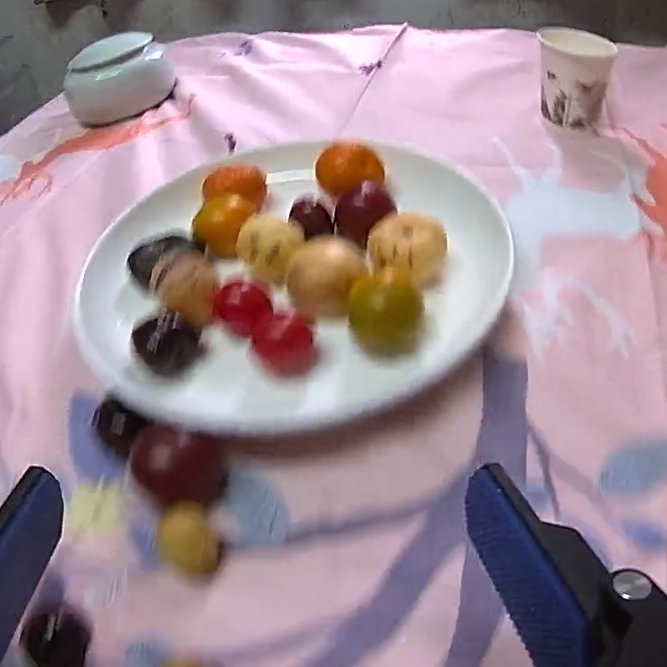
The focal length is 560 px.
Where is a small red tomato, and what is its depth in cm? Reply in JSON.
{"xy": [282, 341], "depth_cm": 26.6}
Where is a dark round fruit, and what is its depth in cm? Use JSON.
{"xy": [182, 467], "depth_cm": 22.2}
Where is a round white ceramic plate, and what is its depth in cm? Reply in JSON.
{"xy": [227, 394], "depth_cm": 27.9}
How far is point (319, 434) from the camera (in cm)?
25.7
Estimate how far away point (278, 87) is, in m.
0.579
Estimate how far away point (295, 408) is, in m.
0.264
